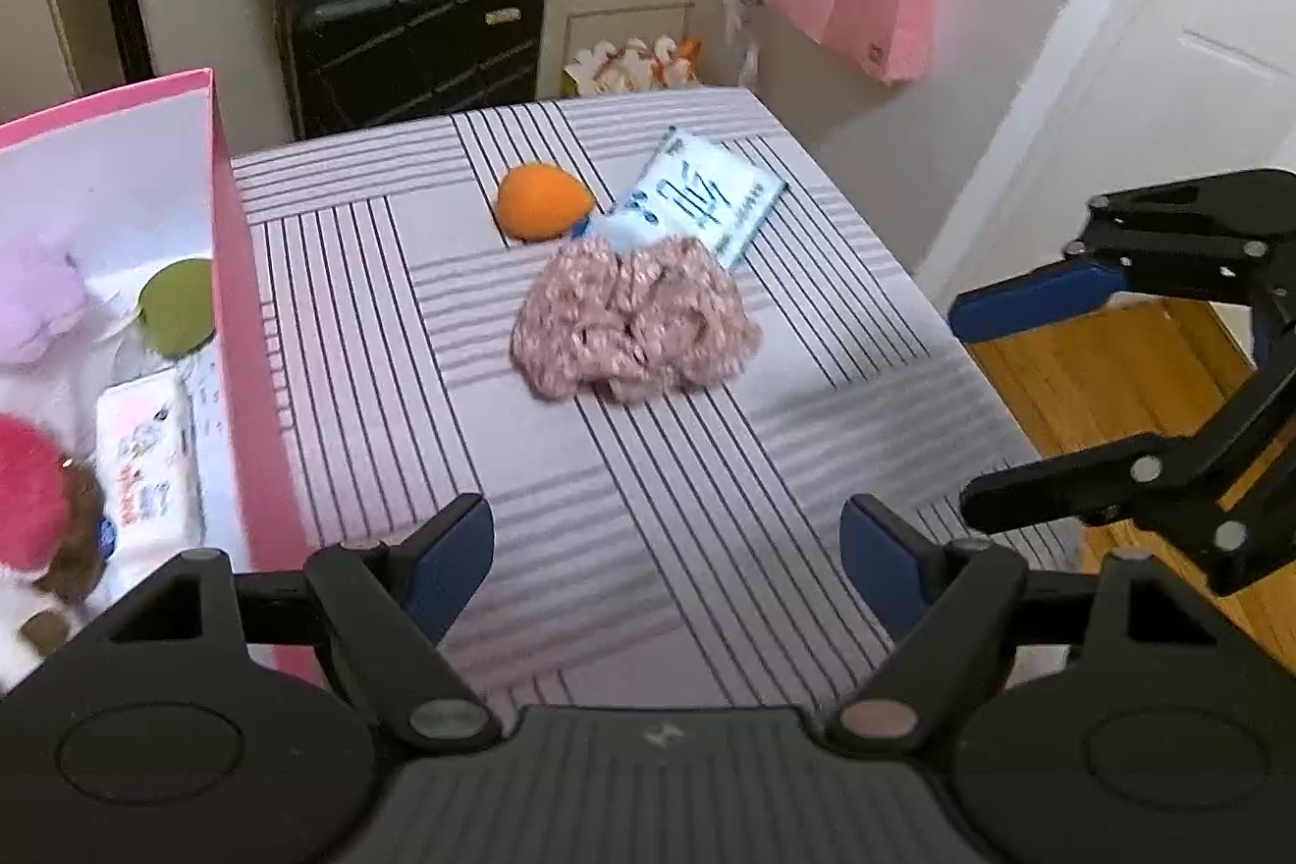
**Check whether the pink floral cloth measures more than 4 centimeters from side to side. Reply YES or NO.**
YES

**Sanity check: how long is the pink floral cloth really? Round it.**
10 centimeters end to end.

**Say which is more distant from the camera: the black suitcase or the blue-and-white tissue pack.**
I think the black suitcase.

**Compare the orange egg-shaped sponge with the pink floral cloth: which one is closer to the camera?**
The pink floral cloth is closer.

